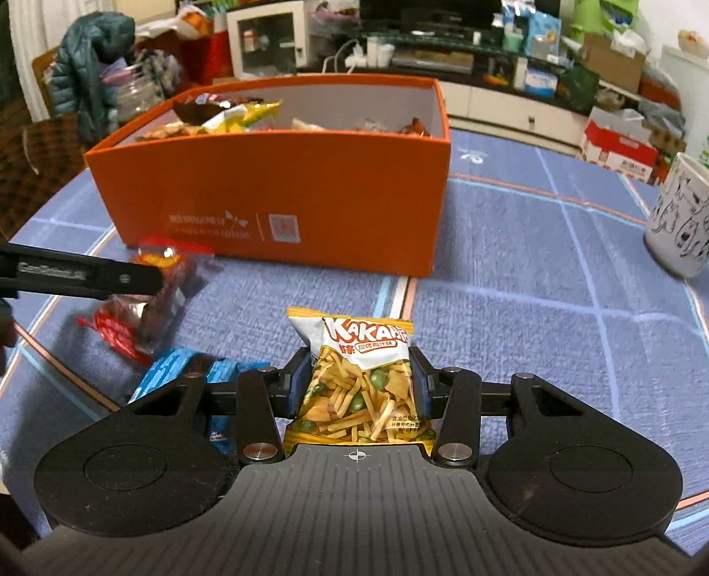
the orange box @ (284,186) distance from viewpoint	7.6 inches.
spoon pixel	Not in this picture.
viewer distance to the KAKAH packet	4.3 inches.
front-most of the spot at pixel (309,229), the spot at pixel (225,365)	The spot at pixel (225,365).
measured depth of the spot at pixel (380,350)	4.8 inches.
